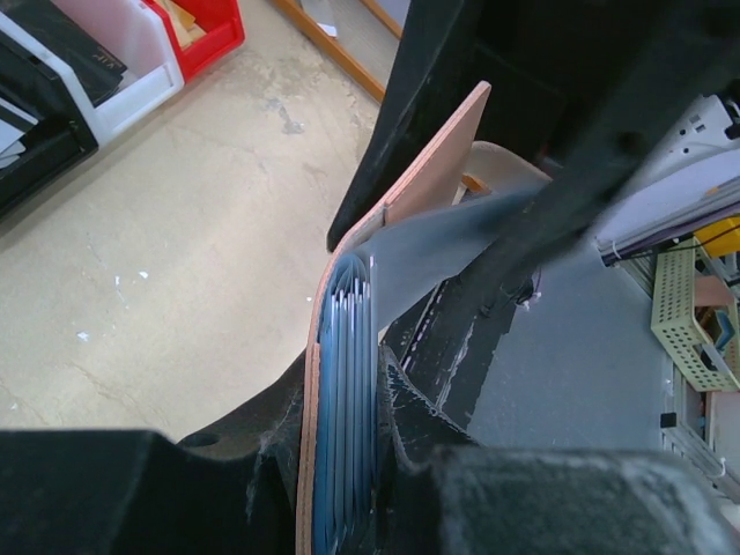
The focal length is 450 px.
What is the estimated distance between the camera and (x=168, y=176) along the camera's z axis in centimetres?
44.9

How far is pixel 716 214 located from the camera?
773 millimetres

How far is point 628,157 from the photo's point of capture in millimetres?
129

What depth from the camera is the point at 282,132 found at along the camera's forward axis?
1.826ft

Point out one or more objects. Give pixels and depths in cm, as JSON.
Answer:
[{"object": "white bin", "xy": [121, 64], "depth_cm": 43.9}]

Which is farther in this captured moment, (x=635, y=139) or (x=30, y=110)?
(x=30, y=110)

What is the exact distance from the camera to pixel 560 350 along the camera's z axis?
28.21 inches

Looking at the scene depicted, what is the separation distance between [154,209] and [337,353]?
1.291ft

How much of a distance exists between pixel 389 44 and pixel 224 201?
454mm

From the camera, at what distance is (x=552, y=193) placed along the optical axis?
0.135 m

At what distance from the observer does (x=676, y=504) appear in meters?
0.034

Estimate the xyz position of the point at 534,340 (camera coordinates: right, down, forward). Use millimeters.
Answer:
(243, 90, 688)

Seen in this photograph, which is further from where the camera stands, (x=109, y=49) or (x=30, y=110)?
(x=109, y=49)

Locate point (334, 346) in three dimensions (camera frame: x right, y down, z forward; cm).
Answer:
(-0.9, 1.5, 10.2)

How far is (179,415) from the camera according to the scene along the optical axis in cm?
37.7

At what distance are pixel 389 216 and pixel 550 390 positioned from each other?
62.3 centimetres

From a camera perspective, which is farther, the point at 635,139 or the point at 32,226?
the point at 32,226

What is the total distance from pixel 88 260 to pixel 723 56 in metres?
0.428
